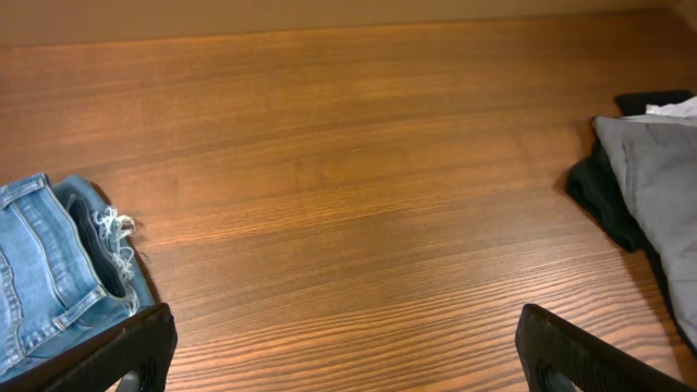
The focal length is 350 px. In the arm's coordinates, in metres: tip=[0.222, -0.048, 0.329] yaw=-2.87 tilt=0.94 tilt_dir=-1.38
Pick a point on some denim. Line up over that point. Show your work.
Denim: at (73, 286)
Spot straight below the gripper: (314, 364)
Gap right in the picture ≈ -0.244 m
Gap up in the picture ≈ 0.064 m
Picture right, in the arm's axes = (cos(yaw), sin(yaw)) = (cos(-2.87), sin(-2.87)) = (-0.963, -0.268)
Picture up, in the arm's axes = (-sin(yaw), cos(yaw)) = (0.268, -0.963)
Move = gap right * picture right + gap up * picture up = -0.244 * (-0.963, -0.268) + 0.064 * (0.268, -0.963) = (0.252, 0.004) m
Target = tip + move = (0.222, -0.048) + (0.252, 0.004) = (0.474, -0.044) m
Distance to move = sqrt(0.252^2 + 0.004^2) = 0.252 m
Lined up before moving (within 0.02 m)? 0.252 >= 0.02, so no
